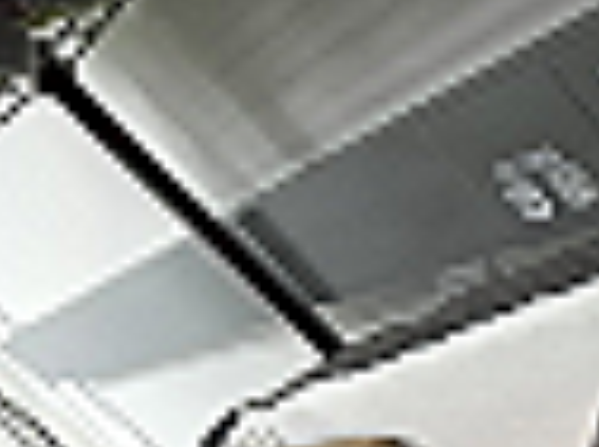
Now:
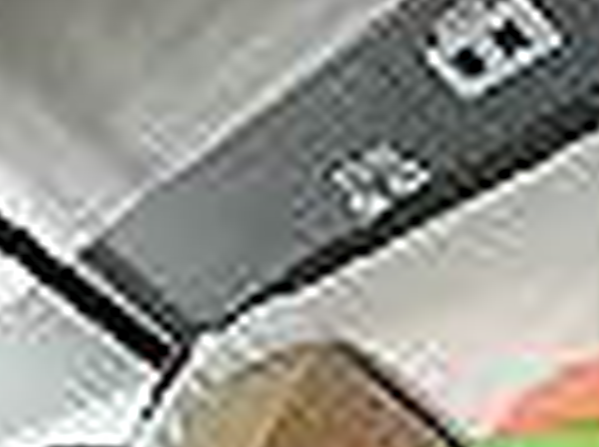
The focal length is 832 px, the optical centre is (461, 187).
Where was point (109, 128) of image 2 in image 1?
[276, 105]
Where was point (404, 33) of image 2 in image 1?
[583, 48]
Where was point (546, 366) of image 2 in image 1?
out of view
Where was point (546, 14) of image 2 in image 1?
out of view
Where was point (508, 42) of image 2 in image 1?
out of view
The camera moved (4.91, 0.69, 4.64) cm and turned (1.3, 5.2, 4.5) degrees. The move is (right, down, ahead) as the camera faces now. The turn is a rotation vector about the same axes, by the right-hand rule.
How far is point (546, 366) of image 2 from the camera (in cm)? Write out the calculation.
Same point in image 1: out of view, so can't triangulate
Estimated depth: about 34.2 cm
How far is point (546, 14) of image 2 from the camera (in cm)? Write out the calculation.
Same point in image 1: out of view, so can't triangulate
Estimated depth: about 35.8 cm
